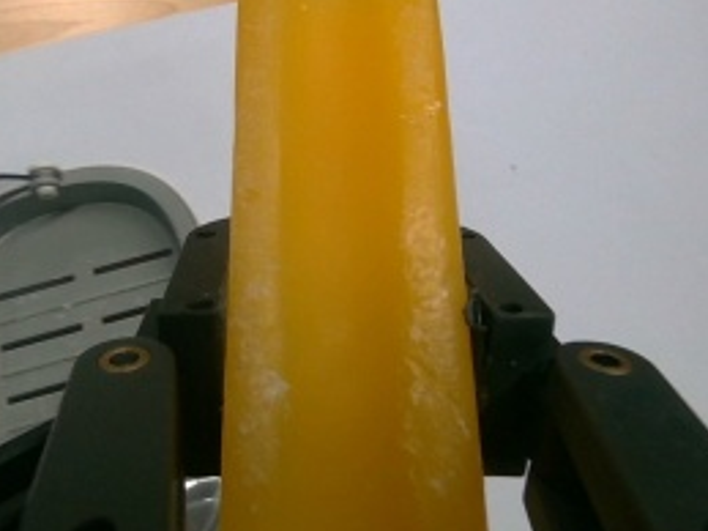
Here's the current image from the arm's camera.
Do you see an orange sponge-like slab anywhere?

yes

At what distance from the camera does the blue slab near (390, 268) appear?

This image doesn't seem to have a blue slab in it.

